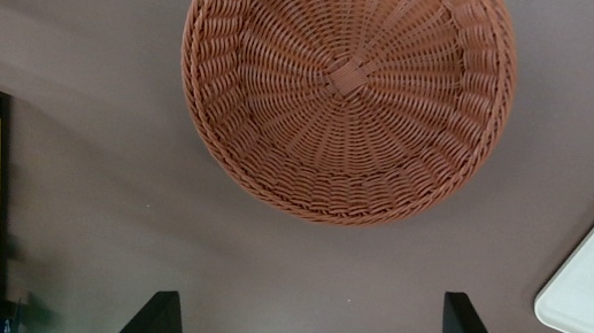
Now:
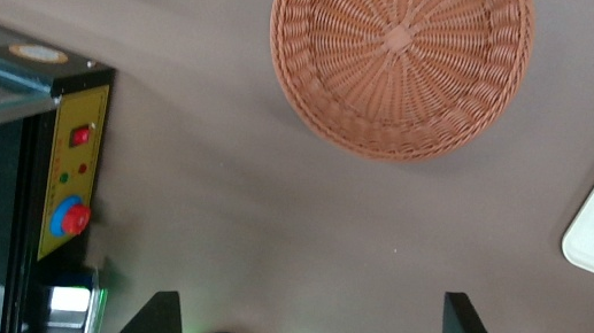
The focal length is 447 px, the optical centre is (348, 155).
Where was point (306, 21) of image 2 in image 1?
[232, 52]
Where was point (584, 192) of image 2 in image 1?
[564, 252]
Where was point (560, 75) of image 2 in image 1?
[546, 125]
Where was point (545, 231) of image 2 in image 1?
[516, 289]
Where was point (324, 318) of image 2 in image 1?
out of view
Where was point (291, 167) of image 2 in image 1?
[227, 211]
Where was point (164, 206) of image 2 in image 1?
[88, 245]
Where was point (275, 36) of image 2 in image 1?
[188, 79]
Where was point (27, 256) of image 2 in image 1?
out of view
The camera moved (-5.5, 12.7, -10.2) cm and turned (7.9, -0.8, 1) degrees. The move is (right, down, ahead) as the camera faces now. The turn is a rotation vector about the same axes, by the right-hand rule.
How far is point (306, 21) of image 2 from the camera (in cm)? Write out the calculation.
In image 1: (232, 52)
Lens distortion: small
Without the rotation = (232, 52) rotated by (-7.9, 0.8, -1) degrees = (240, 117)
Shift in y = 117 − 21 = 96 px
Pixels from centre = 117 − 155 = -38 px
Depth = (focal length × move down − pixels from centre × move ahead) ÷ shift = (447 × 12.7 − (-38) × (-10.2)) ÷ 96 = (5676.9 − 387.6) ÷ 96 = 5289.3 ÷ 96 = 55.1 cm
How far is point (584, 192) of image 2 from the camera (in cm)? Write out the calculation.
In image 1: (564, 252)
Lens distortion: small
Without the rotation = (564, 252) rotated by (-7.9, 0.8, -1) degrees = (583, 316)
Shift in y = 316 − 192 = 124 px
Pixels from centre = 316 − 155 = 161 px
Depth = (focal length × move down − pixels from centre × move ahead) ÷ shift = (447 × 12.7 − 161 × (-10.2)) ÷ 124 = (5676.9 − (-1642.2)) ÷ 124 = 7319.1 ÷ 124 = 59.0 cm
